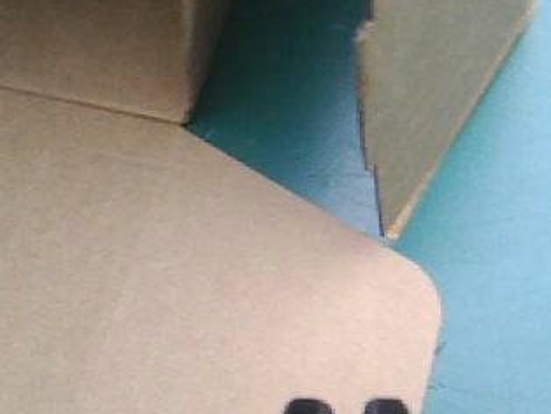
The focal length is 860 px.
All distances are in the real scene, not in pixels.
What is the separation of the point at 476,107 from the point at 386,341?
81 mm

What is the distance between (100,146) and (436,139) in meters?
0.109

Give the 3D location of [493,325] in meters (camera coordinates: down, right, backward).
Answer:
(0.036, 0.065, -0.255)

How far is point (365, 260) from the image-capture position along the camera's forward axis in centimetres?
26.5

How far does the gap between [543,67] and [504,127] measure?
0.079 feet

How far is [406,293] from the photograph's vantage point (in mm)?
260

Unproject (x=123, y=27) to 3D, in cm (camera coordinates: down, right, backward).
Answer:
(-6.1, -5.1, -29.9)

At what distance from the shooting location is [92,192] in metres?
0.283

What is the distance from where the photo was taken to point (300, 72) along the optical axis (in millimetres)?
287

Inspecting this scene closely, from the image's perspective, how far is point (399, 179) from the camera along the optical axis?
0.242 meters

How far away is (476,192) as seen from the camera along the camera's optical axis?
0.879 ft

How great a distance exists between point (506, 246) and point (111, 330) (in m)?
0.124

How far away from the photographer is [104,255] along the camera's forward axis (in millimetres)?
276

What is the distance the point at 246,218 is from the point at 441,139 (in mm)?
65

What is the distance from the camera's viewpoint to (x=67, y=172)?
0.939 feet

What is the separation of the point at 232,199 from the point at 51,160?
61 millimetres

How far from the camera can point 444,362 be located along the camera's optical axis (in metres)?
0.254

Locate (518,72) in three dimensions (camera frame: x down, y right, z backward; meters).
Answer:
(-0.043, 0.078, -0.277)
